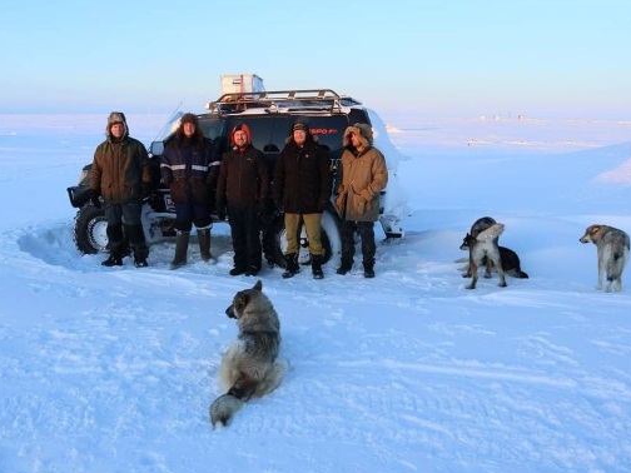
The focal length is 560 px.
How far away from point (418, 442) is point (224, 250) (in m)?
5.40

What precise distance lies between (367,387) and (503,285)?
3.29 metres

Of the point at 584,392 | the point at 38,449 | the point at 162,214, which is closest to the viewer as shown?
the point at 38,449

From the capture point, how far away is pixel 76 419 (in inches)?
123

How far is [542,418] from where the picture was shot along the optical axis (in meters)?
3.24

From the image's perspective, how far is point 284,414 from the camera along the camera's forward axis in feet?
10.8

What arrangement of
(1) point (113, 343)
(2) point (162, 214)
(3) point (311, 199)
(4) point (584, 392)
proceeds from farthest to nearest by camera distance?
(2) point (162, 214) → (3) point (311, 199) → (1) point (113, 343) → (4) point (584, 392)

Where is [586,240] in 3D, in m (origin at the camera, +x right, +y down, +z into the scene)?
(3.09, 0.05, 6.51)

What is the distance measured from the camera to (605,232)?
622cm

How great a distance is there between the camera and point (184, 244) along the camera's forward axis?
6.90 meters

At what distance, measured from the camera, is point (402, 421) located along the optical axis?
3.22 metres

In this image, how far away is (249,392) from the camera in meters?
3.39

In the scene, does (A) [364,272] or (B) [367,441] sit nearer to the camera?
(B) [367,441]

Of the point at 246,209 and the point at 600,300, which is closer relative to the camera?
the point at 600,300

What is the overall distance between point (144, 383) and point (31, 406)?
67cm

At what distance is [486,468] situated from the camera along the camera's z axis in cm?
282

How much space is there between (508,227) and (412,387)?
5457 millimetres

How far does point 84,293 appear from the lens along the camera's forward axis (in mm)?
5350

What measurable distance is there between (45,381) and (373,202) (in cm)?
392

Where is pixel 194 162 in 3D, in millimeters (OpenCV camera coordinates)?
(-1425, -879, 6519)

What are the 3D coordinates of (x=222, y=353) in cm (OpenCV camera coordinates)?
(-69, 87, 411)

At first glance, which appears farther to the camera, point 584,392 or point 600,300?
point 600,300

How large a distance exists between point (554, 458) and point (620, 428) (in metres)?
0.53
